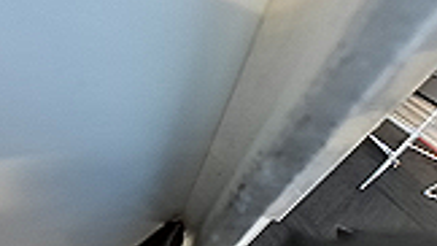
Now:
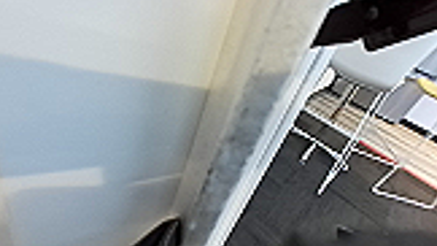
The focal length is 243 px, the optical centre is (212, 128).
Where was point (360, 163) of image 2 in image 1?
[414, 161]
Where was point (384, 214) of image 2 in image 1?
[434, 221]
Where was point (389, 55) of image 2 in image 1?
out of view
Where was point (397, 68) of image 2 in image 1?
out of view
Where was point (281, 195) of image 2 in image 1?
[319, 187]
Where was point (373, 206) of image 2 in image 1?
[422, 210]
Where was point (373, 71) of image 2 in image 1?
out of view
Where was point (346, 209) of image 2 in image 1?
[390, 210]
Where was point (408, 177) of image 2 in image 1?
out of view
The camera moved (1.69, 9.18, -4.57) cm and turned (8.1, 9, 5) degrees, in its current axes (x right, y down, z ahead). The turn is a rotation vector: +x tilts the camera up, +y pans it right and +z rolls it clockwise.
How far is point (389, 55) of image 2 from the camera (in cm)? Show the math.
Match in image 1: out of view, so can't triangulate
Estimated depth: about 126.7 cm
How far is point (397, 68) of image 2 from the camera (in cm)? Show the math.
Match in image 1: out of view, so can't triangulate
Estimated depth: about 126.0 cm
